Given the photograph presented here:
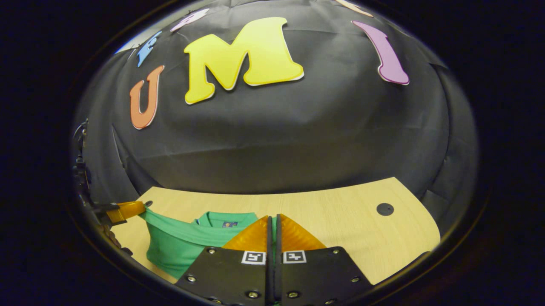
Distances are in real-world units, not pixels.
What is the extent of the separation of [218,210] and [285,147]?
287mm

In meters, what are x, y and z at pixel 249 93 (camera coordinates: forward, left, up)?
(0.305, 0.058, 0.179)

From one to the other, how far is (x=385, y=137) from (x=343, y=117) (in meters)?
0.16

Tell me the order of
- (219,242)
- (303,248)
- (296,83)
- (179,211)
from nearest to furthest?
(303,248) < (219,242) < (296,83) < (179,211)

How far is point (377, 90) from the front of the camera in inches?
9.66

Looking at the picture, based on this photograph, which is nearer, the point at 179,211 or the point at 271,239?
the point at 271,239

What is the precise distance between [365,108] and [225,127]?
0.38 metres

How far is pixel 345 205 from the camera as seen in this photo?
11.95 inches

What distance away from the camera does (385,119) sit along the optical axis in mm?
276

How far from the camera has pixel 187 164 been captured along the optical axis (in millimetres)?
404

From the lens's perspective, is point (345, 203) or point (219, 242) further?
point (345, 203)

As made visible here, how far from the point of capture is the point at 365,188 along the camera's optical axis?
0.34m

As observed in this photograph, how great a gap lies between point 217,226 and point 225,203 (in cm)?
10.9

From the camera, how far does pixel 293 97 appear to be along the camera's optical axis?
0.969 feet

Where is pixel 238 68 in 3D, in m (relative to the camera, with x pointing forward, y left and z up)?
(0.281, 0.092, 0.266)

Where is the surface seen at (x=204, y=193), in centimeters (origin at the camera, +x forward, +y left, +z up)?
(44.8, 25.7, -15.5)

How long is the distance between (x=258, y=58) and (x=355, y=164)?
431mm

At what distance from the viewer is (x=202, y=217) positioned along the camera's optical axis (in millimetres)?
304

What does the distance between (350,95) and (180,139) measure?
518mm

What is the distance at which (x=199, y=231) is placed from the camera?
24.5cm

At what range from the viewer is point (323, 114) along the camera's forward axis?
29.9 centimetres

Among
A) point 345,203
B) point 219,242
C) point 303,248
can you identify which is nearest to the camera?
point 303,248

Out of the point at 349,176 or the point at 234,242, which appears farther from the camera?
the point at 349,176
